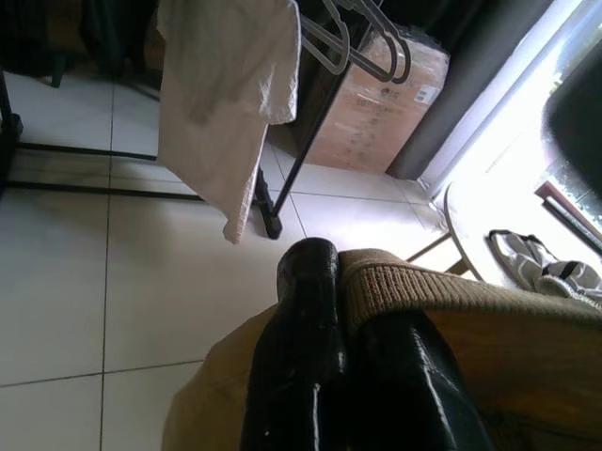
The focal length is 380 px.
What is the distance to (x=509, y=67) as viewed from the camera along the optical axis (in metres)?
1.25

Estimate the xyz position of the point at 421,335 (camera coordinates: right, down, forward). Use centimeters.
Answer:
(1.9, 1.7, 5.9)

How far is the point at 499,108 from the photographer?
1307 mm

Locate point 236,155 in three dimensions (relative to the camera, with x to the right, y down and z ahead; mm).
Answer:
(-125, -132, 705)

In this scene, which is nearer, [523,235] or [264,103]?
[264,103]

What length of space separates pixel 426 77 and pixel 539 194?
636 mm

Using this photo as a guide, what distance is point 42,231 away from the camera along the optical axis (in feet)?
2.84

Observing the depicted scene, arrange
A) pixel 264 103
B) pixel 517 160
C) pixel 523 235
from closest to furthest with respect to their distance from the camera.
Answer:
pixel 264 103 < pixel 523 235 < pixel 517 160

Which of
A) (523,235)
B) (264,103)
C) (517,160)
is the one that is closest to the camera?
(264,103)

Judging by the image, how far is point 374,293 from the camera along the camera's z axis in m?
0.07

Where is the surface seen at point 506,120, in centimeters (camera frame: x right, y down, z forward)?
(71.5, -37.2, 131.8)

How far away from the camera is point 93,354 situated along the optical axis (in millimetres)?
748

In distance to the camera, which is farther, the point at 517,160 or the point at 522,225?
the point at 517,160

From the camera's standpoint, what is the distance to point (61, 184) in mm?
964

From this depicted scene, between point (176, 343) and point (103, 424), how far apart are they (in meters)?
0.19

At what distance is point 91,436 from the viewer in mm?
657

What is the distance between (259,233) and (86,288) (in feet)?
1.56

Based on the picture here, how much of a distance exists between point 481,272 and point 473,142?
91.6 centimetres

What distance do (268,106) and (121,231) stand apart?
1.840 feet

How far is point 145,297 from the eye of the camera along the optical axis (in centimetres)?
85.6

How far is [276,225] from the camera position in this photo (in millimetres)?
1125

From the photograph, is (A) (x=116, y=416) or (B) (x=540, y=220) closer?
(A) (x=116, y=416)

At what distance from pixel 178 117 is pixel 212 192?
17.6 cm
